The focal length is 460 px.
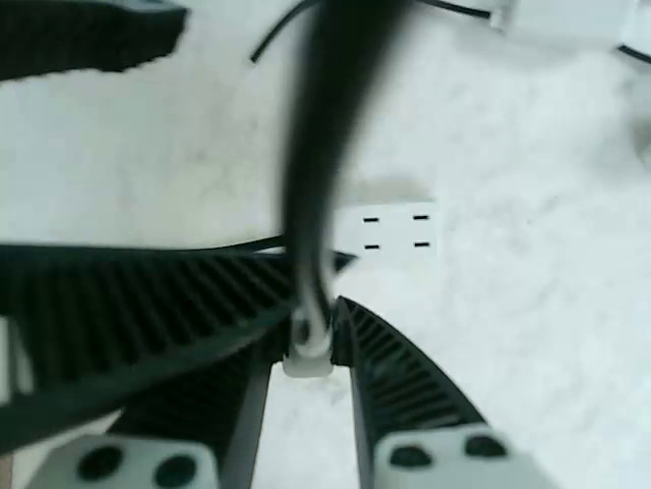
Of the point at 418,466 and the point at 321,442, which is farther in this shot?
the point at 321,442

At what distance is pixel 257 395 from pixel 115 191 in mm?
164

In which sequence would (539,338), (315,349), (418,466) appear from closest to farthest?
(418,466) < (315,349) < (539,338)

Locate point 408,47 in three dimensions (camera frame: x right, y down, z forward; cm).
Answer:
(4.4, -9.6, 23.2)

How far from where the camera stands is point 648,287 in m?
0.223

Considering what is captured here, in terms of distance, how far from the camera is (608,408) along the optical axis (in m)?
0.221

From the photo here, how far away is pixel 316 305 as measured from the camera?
12.4 cm

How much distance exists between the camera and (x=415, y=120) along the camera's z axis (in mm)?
231

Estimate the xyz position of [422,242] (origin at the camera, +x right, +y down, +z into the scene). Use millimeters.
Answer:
(51, 2, 226)

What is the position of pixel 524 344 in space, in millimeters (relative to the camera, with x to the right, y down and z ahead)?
(98, 51, 223)

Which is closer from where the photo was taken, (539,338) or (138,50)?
(138,50)

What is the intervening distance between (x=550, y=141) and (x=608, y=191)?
0.121ft

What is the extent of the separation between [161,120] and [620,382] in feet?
0.847

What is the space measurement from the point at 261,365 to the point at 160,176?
15.0cm

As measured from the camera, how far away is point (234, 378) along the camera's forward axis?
0.097m

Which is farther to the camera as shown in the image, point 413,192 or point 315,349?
point 413,192

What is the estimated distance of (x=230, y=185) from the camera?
230mm

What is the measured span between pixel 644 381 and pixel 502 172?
0.396ft

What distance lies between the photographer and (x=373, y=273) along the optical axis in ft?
0.742

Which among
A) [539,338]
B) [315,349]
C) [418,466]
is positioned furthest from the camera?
[539,338]

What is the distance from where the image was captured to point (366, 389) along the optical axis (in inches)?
3.71

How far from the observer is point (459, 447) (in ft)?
0.249
